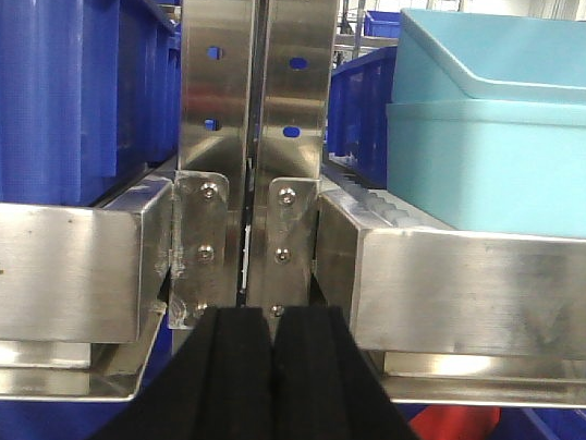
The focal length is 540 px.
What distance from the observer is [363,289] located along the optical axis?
0.29 m

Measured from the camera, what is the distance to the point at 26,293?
262mm

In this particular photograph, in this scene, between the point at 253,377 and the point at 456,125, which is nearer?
the point at 253,377

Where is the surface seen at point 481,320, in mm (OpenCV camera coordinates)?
(102, 54, 303)

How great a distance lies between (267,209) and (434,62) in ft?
0.61

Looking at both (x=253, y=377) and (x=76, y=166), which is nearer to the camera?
(x=253, y=377)

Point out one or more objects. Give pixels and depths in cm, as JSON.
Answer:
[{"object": "blue bin", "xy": [36, 70], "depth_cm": 28.4}, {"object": "turquoise bin", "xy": [504, 124], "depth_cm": 37.7}]

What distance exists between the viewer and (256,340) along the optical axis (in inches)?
4.05

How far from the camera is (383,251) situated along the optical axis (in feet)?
0.96

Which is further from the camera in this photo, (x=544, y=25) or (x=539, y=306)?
(x=544, y=25)

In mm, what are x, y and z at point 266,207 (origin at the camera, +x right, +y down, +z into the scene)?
(-19, -9, 386)

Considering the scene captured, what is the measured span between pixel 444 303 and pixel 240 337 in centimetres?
21.8

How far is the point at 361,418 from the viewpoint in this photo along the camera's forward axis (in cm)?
8.1

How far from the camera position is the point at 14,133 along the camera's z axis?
0.948ft

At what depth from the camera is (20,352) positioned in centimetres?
28.1

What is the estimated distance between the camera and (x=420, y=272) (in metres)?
0.30

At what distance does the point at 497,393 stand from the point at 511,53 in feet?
1.38

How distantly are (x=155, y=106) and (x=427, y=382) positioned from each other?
0.48 metres
